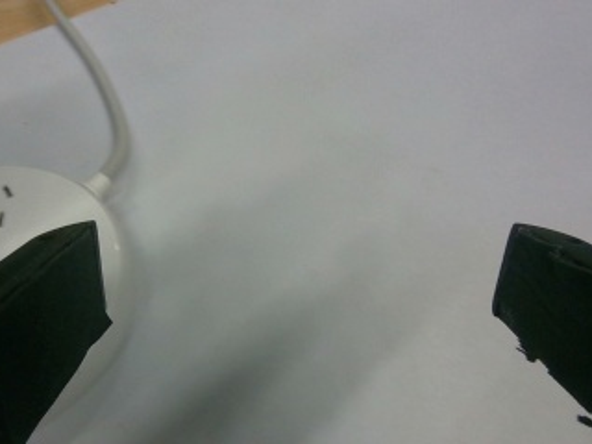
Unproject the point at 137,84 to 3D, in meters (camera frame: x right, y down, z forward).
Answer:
(-0.102, -0.089, 0.249)

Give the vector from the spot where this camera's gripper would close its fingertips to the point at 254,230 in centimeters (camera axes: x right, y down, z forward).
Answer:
(-2.2, -0.3, 9.7)

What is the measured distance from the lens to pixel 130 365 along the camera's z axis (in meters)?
0.169

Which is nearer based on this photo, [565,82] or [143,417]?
[143,417]

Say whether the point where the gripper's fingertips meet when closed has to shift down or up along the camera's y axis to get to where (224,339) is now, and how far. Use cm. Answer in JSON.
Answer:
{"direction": "down", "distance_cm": 4.6}

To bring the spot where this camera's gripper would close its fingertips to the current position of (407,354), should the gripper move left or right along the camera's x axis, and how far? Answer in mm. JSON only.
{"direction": "right", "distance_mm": 52}

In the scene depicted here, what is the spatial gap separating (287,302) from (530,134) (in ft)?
0.666

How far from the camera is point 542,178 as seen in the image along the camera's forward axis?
0.852ft

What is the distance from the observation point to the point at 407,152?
0.254 meters

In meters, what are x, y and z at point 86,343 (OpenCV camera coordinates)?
(-0.042, 0.024, 0.077)

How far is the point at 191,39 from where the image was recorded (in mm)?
277

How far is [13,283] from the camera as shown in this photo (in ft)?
0.197

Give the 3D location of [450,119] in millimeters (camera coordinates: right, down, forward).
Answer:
(101, -68, 274)

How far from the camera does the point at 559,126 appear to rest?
0.285m

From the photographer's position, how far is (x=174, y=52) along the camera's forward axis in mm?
268

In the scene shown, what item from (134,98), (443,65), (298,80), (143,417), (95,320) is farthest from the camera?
(443,65)

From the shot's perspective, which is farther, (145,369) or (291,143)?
(291,143)

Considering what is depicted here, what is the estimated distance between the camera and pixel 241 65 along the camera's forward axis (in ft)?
0.888

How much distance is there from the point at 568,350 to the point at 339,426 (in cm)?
12.0

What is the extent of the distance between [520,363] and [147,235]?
19.2 cm

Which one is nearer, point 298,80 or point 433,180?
point 433,180

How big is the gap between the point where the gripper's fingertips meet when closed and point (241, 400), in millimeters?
92

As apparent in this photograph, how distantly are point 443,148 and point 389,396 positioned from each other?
155 millimetres

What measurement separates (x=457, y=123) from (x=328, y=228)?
0.124 meters

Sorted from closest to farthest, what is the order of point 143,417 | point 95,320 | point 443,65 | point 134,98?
point 95,320
point 143,417
point 134,98
point 443,65

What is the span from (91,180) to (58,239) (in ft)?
0.408

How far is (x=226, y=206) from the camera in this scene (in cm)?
21.6
